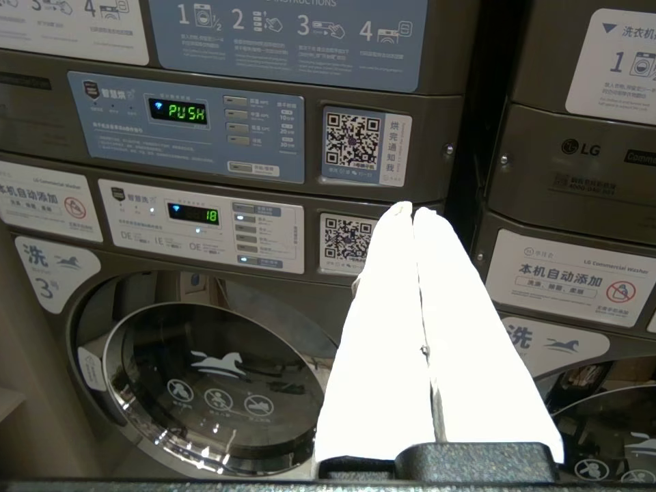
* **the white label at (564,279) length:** 191 millimetres
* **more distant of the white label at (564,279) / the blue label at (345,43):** The white label
